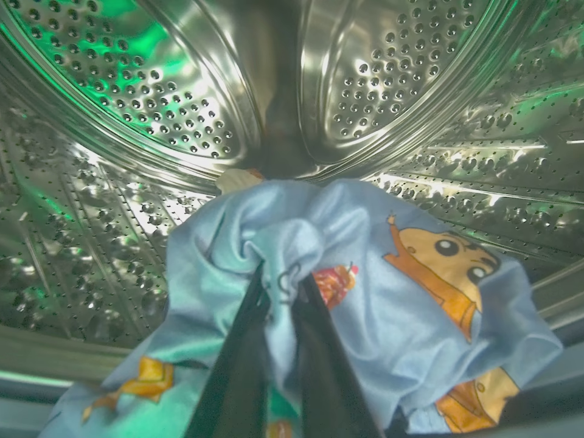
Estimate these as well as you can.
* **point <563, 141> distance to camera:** 22.8 centimeters.
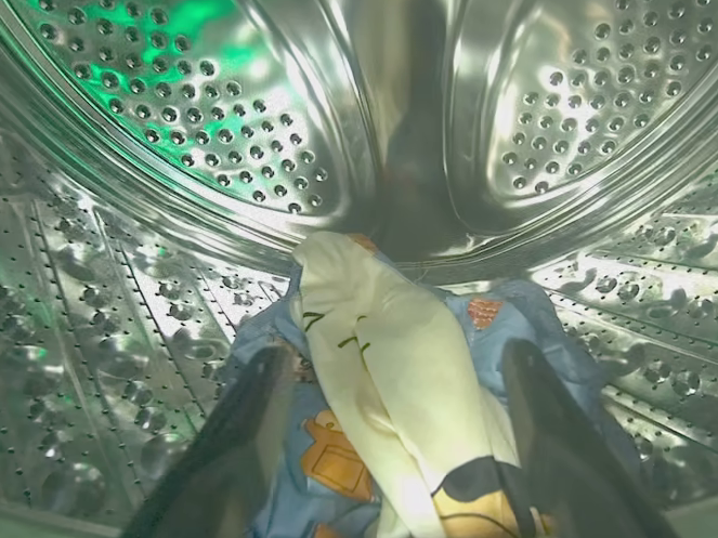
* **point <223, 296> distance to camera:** 36.0 centimeters.
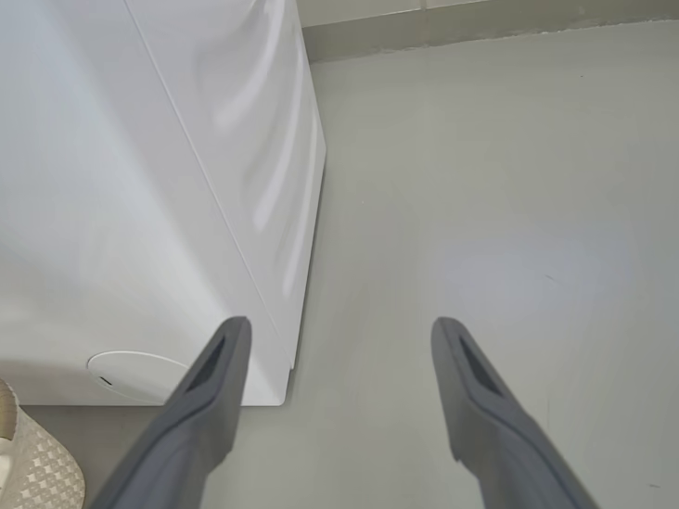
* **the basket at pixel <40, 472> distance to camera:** 34.2 centimeters.
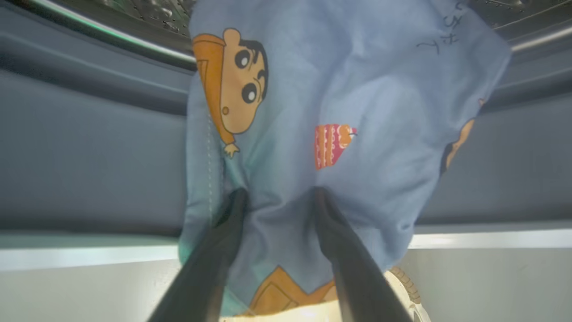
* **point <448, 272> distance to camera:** 38.4 centimeters.
